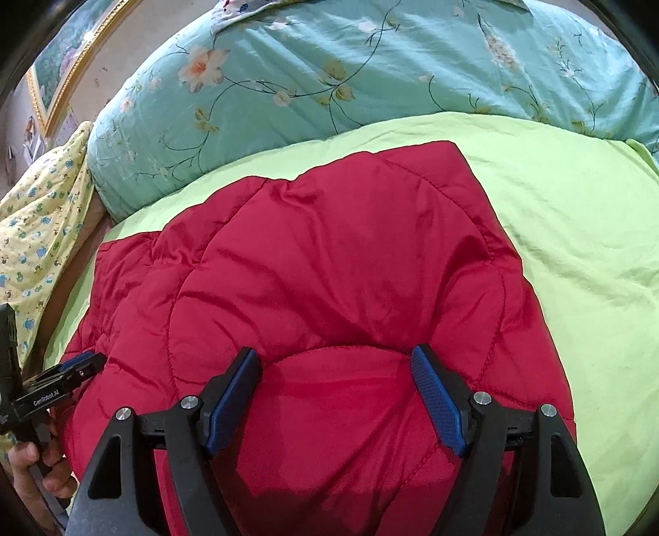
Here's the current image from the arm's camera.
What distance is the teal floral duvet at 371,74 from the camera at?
30.5 centimeters.
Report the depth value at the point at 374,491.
7.1 centimeters.
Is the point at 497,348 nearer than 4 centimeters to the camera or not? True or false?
False.
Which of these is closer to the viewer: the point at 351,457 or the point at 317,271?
The point at 351,457.
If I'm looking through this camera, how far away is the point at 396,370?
10.8 centimeters.
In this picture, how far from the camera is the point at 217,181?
43.6 centimeters.
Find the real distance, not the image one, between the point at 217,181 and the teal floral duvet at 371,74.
34.6 centimeters.
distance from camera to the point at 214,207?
18.0 centimeters.
